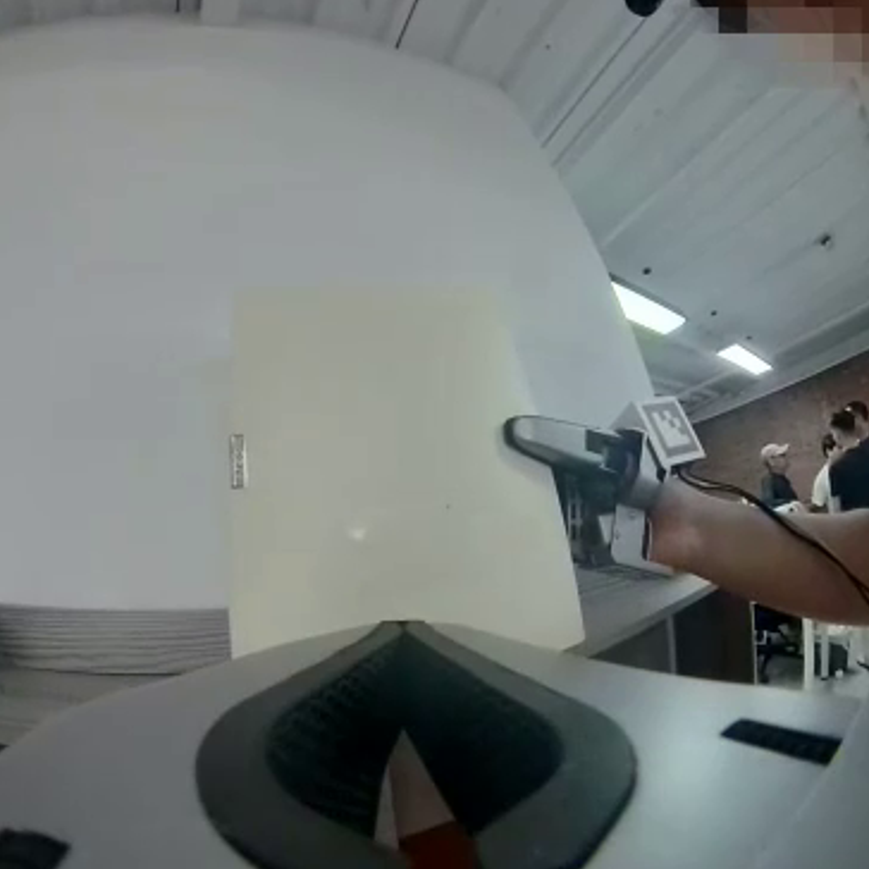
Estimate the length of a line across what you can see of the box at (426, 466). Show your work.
Physical size ≈ 22.2 cm
Edge pixels: (232, 471), (535, 464)
Size in pixels = sqrt((535 - 232)^2 + (471 - 464)^2) = 303 px
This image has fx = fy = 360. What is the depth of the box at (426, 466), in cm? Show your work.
Depth = focal length * physical size / size in pixels = 360 * 22.2 / 303 = 26.4 cm
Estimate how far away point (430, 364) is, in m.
0.282
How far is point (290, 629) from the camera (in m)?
0.191
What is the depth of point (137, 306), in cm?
34.0
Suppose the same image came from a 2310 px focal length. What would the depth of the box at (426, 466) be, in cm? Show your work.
Depth = focal length * physical size / size in pixels = 2310 * 22.2 / 303 = 169.2 cm
